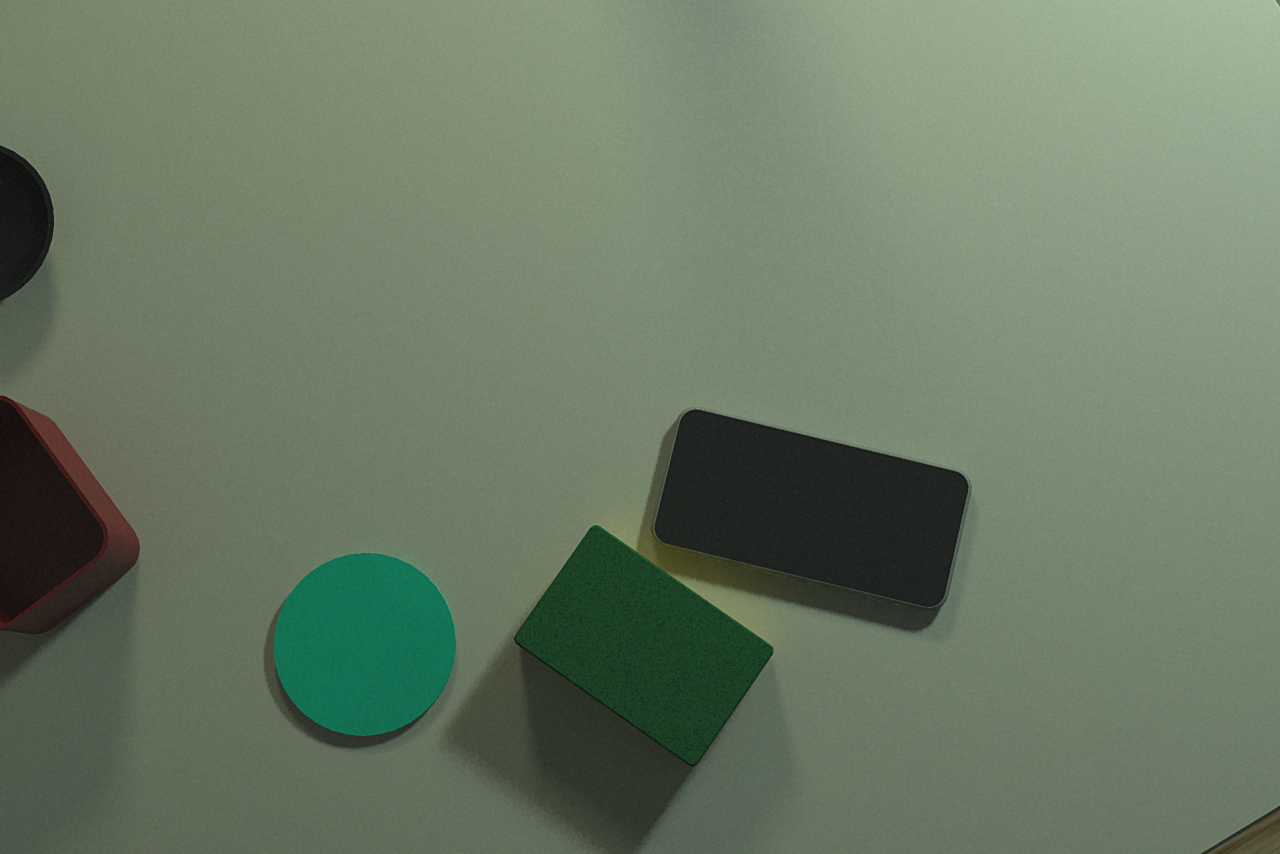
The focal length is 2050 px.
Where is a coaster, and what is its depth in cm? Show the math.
Location: (364, 644)
Edge pixels: (365, 553), (365, 735)
Span in pixels = 735 - 553 = 182 px
Physical span ≈ 8.9 cm
Depth = focal length · physical span / span in pixels = 2050 · 8.9 / 182 = 100.2 cm
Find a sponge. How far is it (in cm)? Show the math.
Location: (644, 645)
Edge pixels: (553, 581), (734, 708)
Span in pixels = √((734 - 553)² + (708 - 581)²) = 221 px
Physical span ≈ 10.6 cm
Depth = focal length · physical span / span in pixels = 2050 · 10.6 / 221 = 98.3 cm
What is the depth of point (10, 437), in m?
1.03
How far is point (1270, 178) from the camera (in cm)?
103.9
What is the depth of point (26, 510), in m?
1.02
